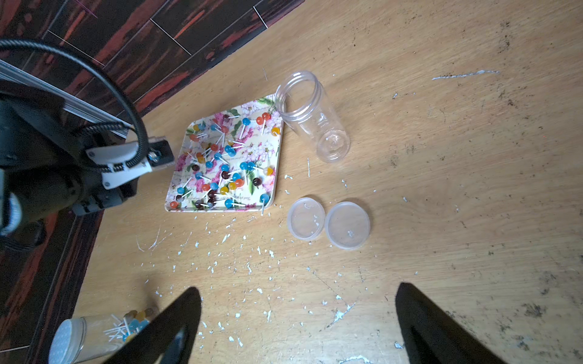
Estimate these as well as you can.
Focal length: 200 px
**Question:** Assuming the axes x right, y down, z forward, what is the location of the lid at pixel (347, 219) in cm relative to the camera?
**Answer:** (6.7, 4.6, 26.2)

